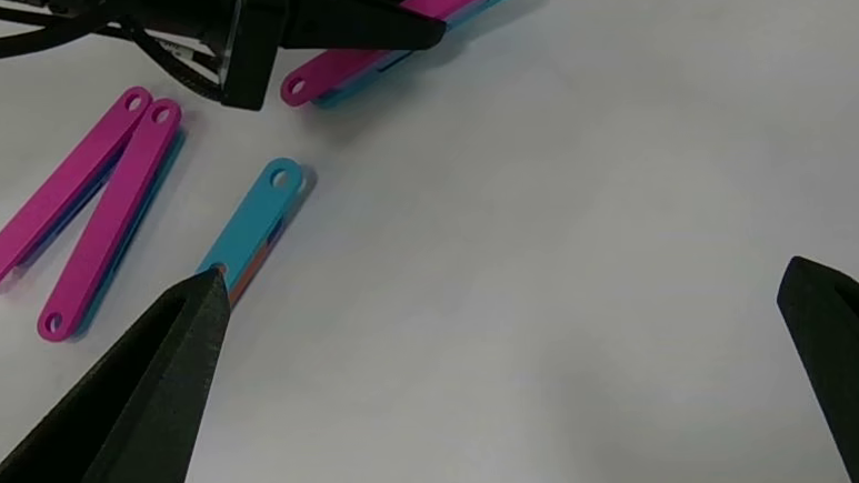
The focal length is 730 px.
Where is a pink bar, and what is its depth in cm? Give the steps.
Location: (149, 144)
Edge pixels: (50, 340), (172, 101)
Apparent span = sqrt((172 - 50)**2 + (340 - 101)**2) = 268 px
Actual span ~ 12.8 cm
Depth = focal length * actual span / apparent span = 730 * 12.8 / 268 = 34.9 cm
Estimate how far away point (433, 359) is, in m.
0.289
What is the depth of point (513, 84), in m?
0.322
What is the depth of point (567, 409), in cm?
26.9
